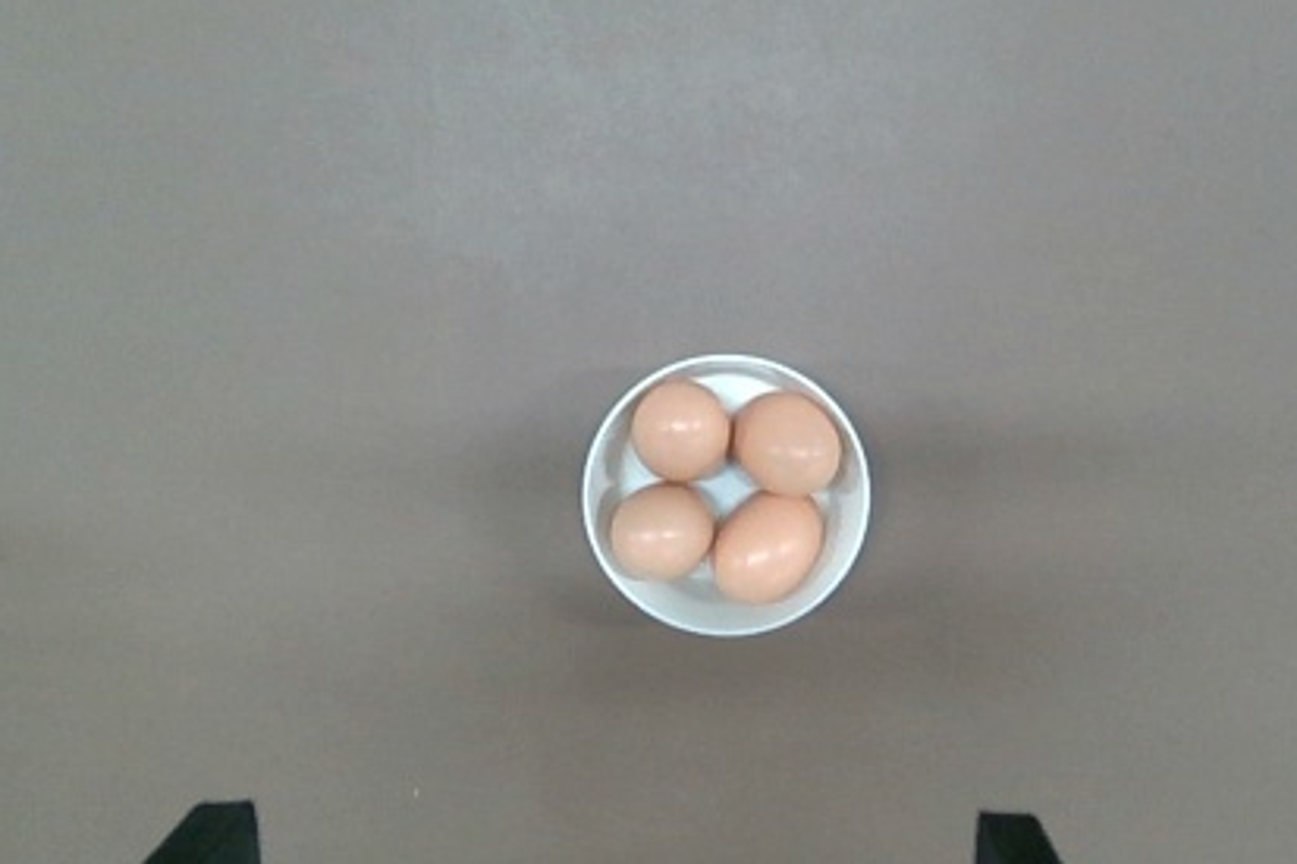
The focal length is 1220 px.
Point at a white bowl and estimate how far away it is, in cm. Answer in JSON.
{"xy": [689, 607], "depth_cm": 52.2}
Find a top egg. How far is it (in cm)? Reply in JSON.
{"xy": [676, 422], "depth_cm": 49.6}
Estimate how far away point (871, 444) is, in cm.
55.1
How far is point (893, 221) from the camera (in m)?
0.539
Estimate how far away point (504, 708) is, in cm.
56.7
